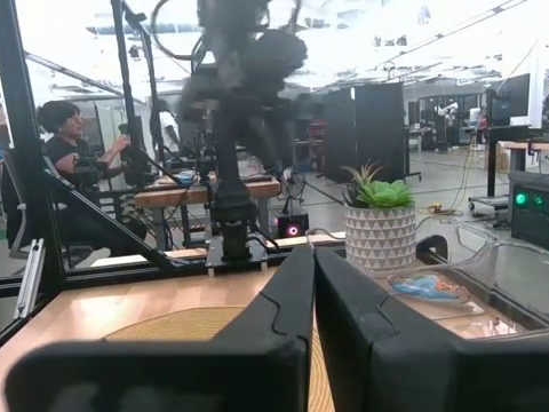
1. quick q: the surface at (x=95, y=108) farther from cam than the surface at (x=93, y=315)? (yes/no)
yes
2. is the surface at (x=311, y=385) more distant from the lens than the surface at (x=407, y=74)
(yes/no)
no
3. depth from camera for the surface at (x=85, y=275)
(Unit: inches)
about 30.1 inches
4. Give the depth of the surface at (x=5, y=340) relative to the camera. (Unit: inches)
about 22.5 inches
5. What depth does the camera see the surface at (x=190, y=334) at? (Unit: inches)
about 20.7 inches
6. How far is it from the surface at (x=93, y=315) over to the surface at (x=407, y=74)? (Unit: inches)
about 215.3 inches
